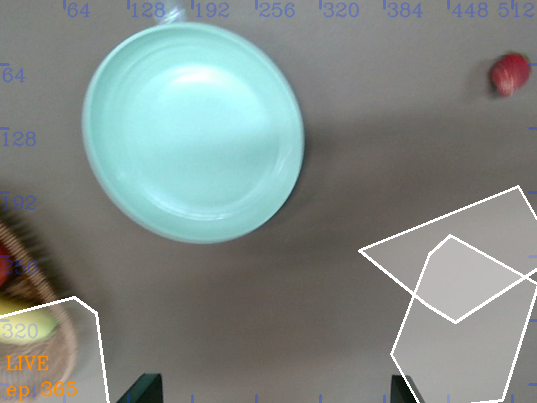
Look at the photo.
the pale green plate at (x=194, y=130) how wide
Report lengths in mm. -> It measures about 198 millimeters.
